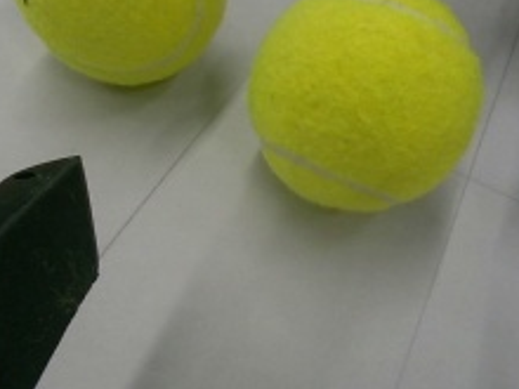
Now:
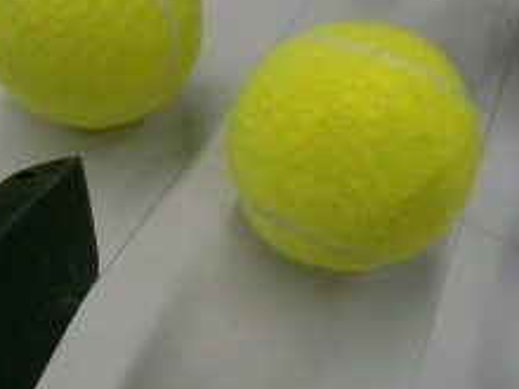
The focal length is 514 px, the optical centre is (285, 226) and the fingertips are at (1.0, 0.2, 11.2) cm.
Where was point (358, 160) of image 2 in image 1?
[368, 97]
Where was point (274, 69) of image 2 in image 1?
[293, 20]
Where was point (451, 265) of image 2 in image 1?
[458, 217]
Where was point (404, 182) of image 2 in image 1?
[410, 118]
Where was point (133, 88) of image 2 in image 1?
[164, 43]
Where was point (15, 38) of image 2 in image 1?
out of view
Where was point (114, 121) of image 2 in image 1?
[146, 78]
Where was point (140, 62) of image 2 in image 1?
[171, 18]
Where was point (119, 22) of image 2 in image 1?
out of view
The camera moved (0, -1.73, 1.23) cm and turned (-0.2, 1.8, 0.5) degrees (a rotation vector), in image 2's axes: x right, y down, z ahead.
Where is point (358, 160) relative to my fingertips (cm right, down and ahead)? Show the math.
Same point in image 1: (368, 97)
Lens distortion: small
Without the rotation = (368, 97) rotated by (0.2, -1.8, -0.5) degrees = (350, 95)
Shift in y = 95 - 160 = -65 px
Pixels from centre = 95 - 226 = -131 px
Depth = (focal length * move down - pixels from centre * move ahead) / shift = (514 * (-1.73) - (-131) * 1.23) / (-65) = (-889.22 - (-161.13)) / (-65) = -728.09 / (-65) = 11.2 cm
Right of the camera = (x - centre x) * depth / focal length = (358 - 285) * 11.2 / 514 = 1.6 cm
Down from the camera = (y - centre y) * depth / focal length = (160 - 226) * 11.2 / 514 = -1.4 cm
From the fingertips = (right, down, depth) - fingertips = (1.6, -1.4, 11.2) - (1.0, 0.2, 11.2) = (0.6, -1.6, 0.0) cm
Between the fingers? maybe
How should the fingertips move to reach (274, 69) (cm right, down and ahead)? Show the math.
Same point in image 1: (293, 20)
Lens distortion: small
Without the rotation = (293, 20) rotated by (0.2, -1.8, -0.5) degrees = (275, 18)
Shift in y = 18 - 69 = -51 px
Pixels from centre = 18 - 226 = -208 px
Depth = (focal length * move down - pixels from centre * move ahead) / shift = (514 * (-1.73) - (-208) * 1.23) / (-51) = (-889.22 - (-255.84)) / (-51) = -633.38 / (-51) = 12.4 cm
Right of the camera = (x - centre x) * depth / focal length = (274 - 285) * 12.4 / 514 = -0.3 cm
Down from the camera = (y - centre y) * depth / focal length = (69 - 226) * 12.4 / 514 = -3.8 cm
From the fingertips = (right, down, depth) - fingertips = (-0.3, -3.8, 12.4) - (1.0, 0.2, 11.2) = (-1.3, -4.0, 1.2) cm
Between the fingers? no
